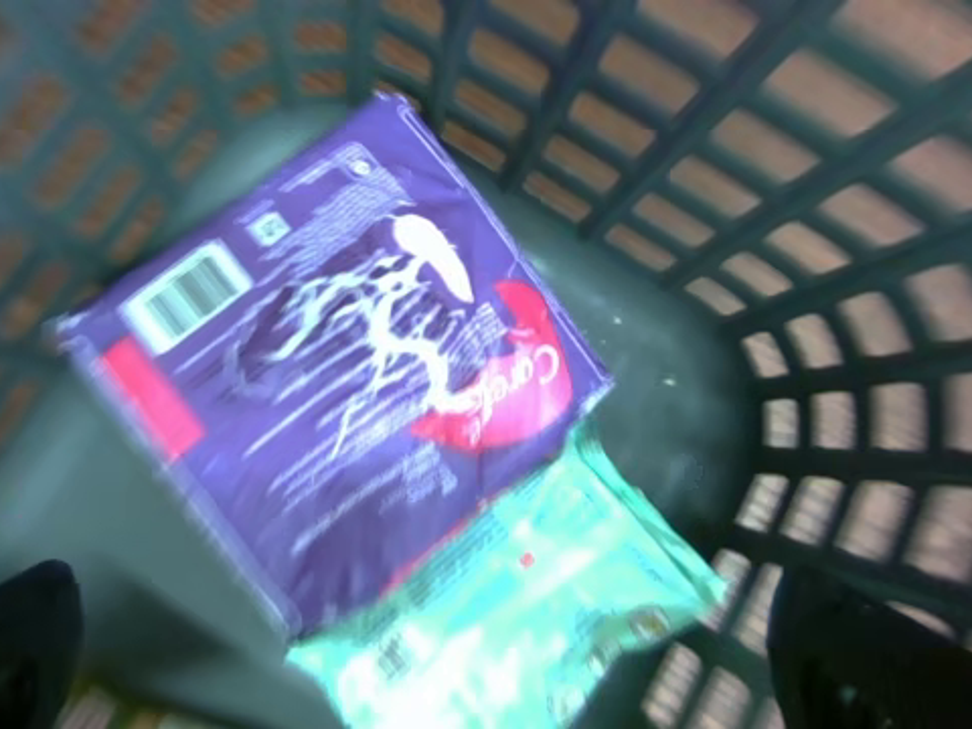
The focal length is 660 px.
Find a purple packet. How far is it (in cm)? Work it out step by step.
Location: (337, 357)
Opposite edges: (176, 490), (507, 236)
Apparent size = √((507 − 176)² + (490 − 236)²) = 417 px
True size ≈ 12.0 cm
Depth = focal length × true size ÷ apparent size = 660 × 12.0 ÷ 417 = 19.0 cm
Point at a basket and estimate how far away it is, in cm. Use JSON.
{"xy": [764, 165], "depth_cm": 17.2}
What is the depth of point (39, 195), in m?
0.170
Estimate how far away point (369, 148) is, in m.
0.200
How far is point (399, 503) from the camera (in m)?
0.185
